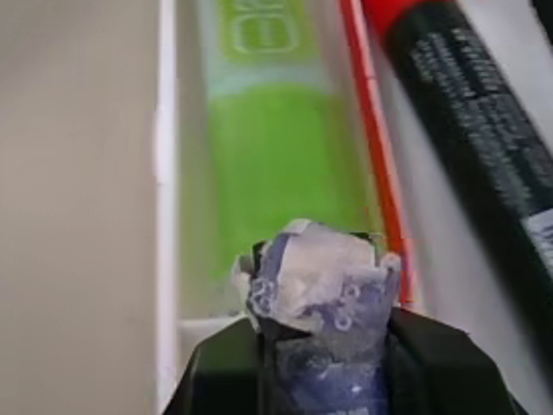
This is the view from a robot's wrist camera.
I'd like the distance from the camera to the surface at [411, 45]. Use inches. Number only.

6.6

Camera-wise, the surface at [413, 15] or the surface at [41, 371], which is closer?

surface at [41, 371]

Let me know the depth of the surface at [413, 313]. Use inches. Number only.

3.5

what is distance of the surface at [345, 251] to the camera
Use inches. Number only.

3.4

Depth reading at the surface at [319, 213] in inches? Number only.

5.4

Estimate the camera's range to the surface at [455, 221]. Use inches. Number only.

6.3

